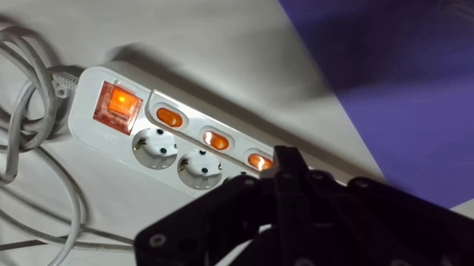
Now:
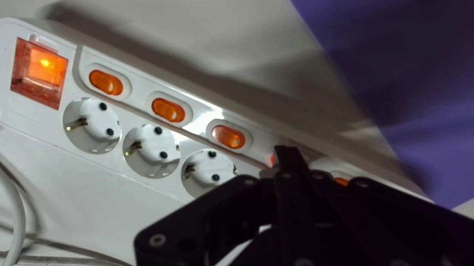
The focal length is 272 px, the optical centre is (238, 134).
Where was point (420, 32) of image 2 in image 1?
[409, 88]
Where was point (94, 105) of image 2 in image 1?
[153, 130]
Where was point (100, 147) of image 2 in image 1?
[156, 163]
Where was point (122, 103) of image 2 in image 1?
[180, 133]
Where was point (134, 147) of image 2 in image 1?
[183, 164]
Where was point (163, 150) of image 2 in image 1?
[205, 167]
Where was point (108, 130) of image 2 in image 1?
[162, 149]
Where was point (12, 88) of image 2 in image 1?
[93, 117]
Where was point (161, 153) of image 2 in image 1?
[203, 169]
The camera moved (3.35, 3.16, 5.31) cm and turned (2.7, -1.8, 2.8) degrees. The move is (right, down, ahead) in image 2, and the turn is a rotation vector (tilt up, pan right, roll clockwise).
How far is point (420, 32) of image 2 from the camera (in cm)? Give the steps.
Match in image 1: (409, 88)
Lens distortion: small
Corrected for the turn = (409, 88) rotated by (-2.7, 1.8, -2.8) degrees = (418, 92)
Parallax in y = 92 − 32 = 60 px
Pixels from centre = 92 − 134 = -42 px
Depth = (focal length × move down − pixels from centre × move ahead) / parallax = (272 × 3.16 − (-42) × 5.31) / 60 = (859.52 − (-223.02)) / 60 = 1082.54 / 60 = 18.0 cm
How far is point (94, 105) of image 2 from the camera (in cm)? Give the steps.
Match in image 1: (153, 130)
Lens distortion: small
Corrected for the turn = (153, 130) rotated by (-2.7, 1.8, -2.8) degrees = (162, 147)
Parallax in x = 162 − 94 = 68 px
Pixels from centre = 162 − 238 = -76 px
Depth = (focal length × move right − pixels from centre × move ahead) / parallax = (272 × 3.35 − (-76) × 5.31) / 68 = (911.2 − (-403.56)) / 68 = 1314.76 / 68 = 19.3 cm
